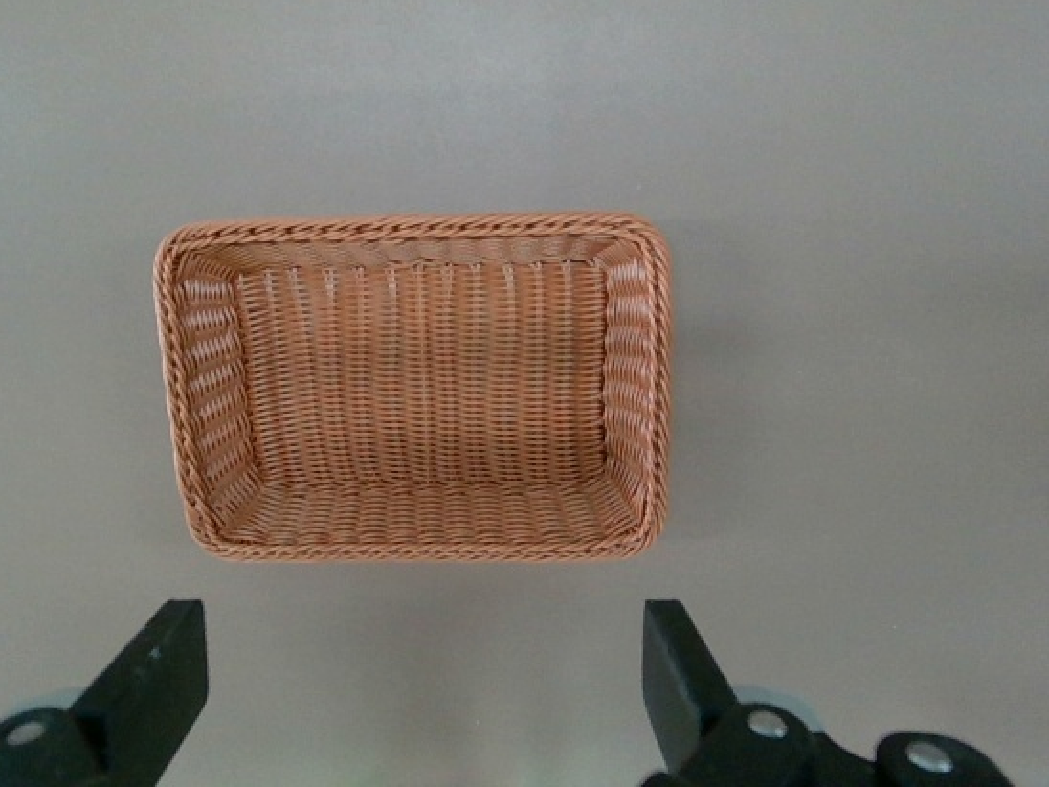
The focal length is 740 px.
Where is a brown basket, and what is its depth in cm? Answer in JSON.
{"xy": [404, 385], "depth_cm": 55.8}
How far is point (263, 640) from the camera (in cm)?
61.3
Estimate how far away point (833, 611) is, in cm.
58.9
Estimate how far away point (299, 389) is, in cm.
56.2
